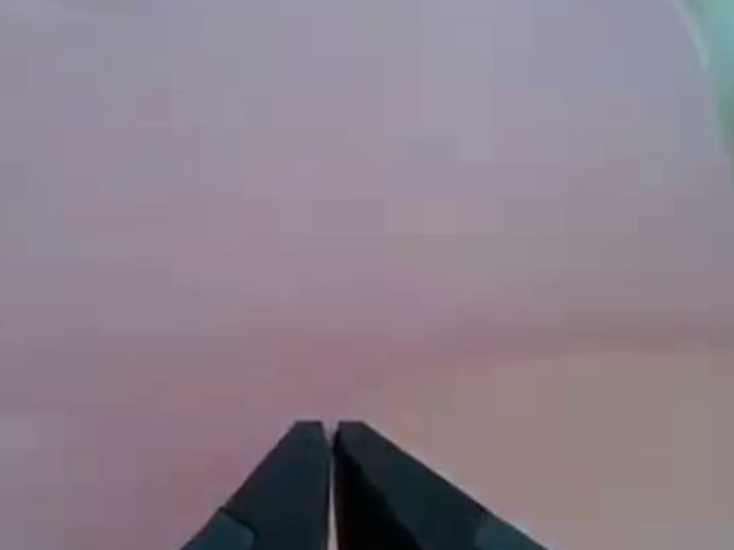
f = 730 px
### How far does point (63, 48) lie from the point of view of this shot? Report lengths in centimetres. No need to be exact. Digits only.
19

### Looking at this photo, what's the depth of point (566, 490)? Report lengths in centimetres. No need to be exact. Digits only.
25

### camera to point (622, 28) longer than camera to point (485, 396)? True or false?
true

